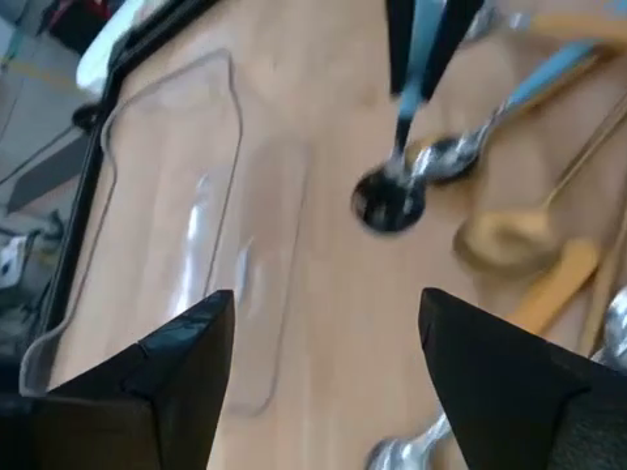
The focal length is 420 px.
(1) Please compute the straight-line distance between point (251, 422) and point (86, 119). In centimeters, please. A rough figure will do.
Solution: 58
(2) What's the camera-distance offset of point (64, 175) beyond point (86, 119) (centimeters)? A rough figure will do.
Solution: 236
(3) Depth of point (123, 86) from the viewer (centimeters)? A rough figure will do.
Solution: 68
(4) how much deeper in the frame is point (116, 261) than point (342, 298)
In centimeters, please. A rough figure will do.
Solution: 20
